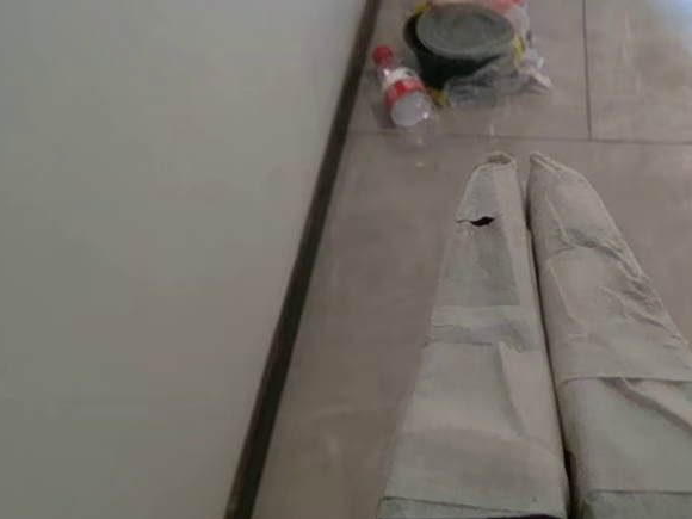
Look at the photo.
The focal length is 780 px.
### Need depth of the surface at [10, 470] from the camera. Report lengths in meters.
I'd say 0.461 m.

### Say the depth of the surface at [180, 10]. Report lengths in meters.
The surface at [180, 10] sits about 0.625 m away.

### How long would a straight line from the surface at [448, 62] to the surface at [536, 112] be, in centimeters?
Somewhere around 15.3 cm.

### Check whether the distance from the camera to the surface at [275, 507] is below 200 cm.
Yes.

